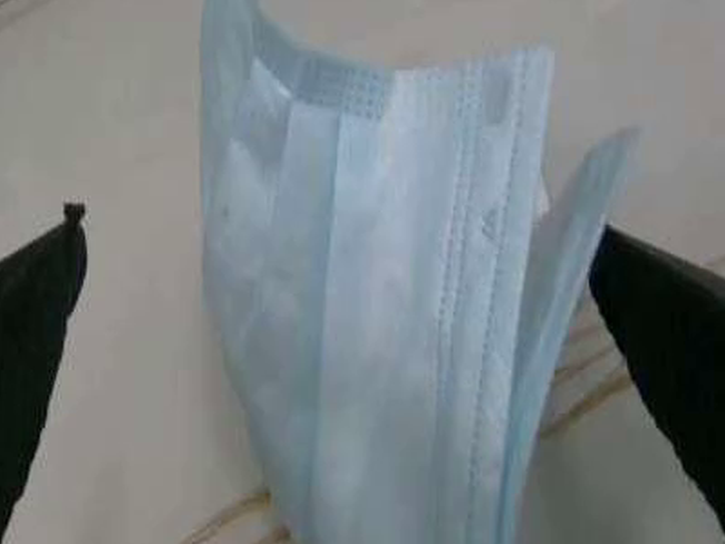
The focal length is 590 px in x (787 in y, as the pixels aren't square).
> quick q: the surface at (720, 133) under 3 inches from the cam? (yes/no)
No.
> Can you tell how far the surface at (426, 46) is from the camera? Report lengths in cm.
About 21.7 centimetres.
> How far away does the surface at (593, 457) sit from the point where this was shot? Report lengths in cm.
About 13.9 centimetres.
